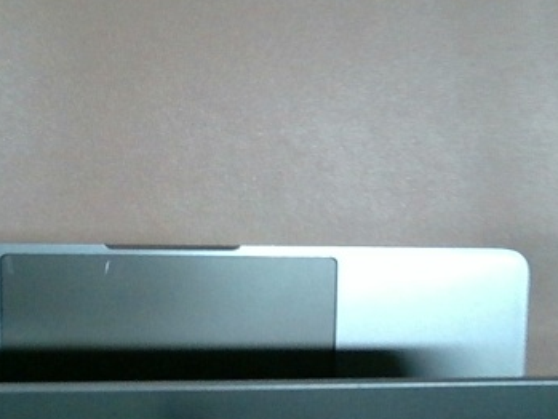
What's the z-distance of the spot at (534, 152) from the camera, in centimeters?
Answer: About 28.0 cm
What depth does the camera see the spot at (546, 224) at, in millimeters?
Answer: About 281 mm
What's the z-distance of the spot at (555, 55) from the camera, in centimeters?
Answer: About 28.2 cm
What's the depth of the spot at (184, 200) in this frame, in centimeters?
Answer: About 25.2 cm
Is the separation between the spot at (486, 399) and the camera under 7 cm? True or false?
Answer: False
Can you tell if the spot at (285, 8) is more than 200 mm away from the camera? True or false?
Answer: True
